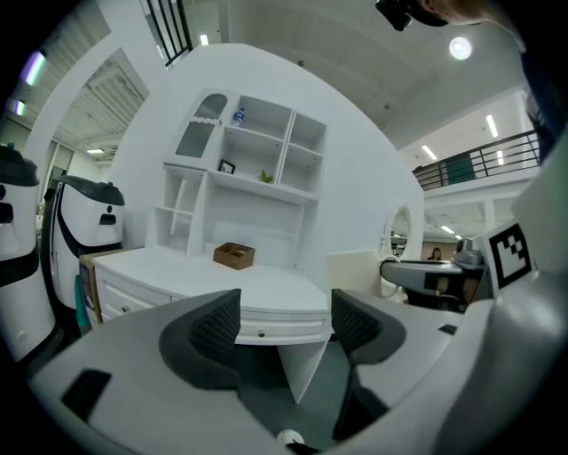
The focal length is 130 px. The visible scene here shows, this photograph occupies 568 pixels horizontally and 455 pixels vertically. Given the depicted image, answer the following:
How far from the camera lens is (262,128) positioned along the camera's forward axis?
944 millimetres

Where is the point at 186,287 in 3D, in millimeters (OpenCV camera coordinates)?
(-330, 203, 367)

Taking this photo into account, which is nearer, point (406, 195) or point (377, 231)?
point (377, 231)

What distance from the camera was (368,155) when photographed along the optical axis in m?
1.238

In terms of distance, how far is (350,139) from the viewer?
3.879 feet

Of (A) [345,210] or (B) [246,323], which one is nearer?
(B) [246,323]

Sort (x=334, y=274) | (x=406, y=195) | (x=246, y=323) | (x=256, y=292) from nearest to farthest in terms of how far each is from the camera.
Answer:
1. (x=334, y=274)
2. (x=246, y=323)
3. (x=256, y=292)
4. (x=406, y=195)

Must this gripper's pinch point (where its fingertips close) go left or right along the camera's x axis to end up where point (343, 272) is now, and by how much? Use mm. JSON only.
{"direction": "right", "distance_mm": 71}

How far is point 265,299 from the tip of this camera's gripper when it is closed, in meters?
0.406

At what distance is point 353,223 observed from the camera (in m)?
1.163

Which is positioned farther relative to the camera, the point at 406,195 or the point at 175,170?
the point at 406,195

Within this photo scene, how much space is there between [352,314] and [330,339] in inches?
63.25

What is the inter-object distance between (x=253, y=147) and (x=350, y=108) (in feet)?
4.493

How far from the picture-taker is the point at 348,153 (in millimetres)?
1166

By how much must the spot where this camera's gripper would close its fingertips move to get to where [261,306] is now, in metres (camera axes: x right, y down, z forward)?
(-0.086, 0.204, 0.284)

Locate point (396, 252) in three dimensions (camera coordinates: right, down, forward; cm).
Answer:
(132.4, 31.2, 132.4)

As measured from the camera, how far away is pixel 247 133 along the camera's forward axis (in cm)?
73.8

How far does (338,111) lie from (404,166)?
46.84 inches

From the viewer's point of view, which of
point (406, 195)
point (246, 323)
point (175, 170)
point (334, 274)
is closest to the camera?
point (334, 274)

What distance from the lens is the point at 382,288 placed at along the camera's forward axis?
0.526ft

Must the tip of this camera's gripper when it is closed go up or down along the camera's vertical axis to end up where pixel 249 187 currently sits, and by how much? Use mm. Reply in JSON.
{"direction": "up", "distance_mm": 316}

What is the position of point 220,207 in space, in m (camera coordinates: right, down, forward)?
(-0.484, -0.144, 0.937)

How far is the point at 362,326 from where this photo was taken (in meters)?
0.053

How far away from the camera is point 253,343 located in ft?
1.210

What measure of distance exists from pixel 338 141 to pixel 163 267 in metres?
1.611

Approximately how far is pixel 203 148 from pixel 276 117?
0.611m

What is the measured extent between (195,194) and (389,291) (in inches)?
46.01
